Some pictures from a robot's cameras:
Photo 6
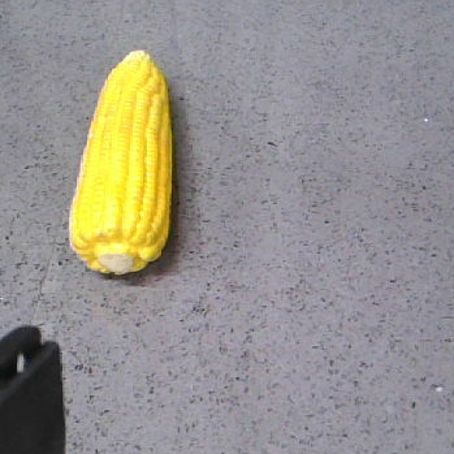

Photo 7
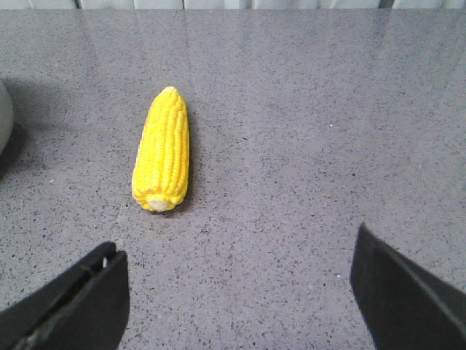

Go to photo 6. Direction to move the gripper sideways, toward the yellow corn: left.
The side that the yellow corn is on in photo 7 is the left.
